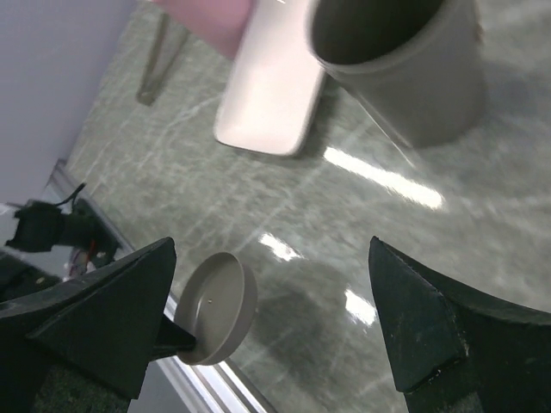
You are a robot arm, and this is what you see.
1. how far is the hand from the grey cylinder at column 405, row 56 at the finger tips
(Unit: mm)
That's about 145 mm.
2. The gripper needs to line up with the grey lid; what side-to-side move does that take? (Unit: mm)
Roughly 62 mm left for the grey lid.
3. Does the pink cylinder at column 217, row 21 lie left or right of the jaws?
Should be left.
4. Approach-axis distance from fingertips to the grey lid, please. (Unit: mm)
I'd say 62 mm.
5. how far is the pink cylinder at column 217, row 21 in front of gripper along the direction its pointing
(Unit: mm)
The pink cylinder at column 217, row 21 is 414 mm ahead.
